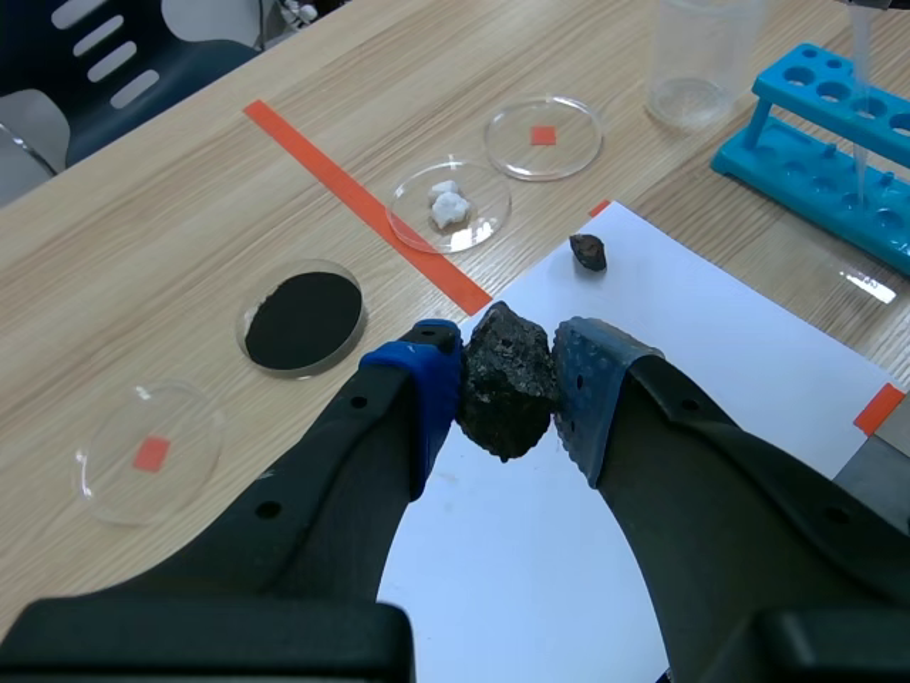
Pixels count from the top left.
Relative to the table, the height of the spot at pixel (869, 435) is 0.000 meters.
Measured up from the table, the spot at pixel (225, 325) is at 0.000 meters.
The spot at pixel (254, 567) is 0.232 meters above the table.
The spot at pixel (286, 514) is 0.226 meters above the table.
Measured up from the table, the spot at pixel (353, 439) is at 0.216 meters.
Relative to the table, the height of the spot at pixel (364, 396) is 0.209 meters.
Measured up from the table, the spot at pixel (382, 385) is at 0.206 meters.
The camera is 0.299 meters above the table.
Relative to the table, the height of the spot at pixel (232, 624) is 0.246 meters.
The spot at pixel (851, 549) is 0.224 meters above the table.
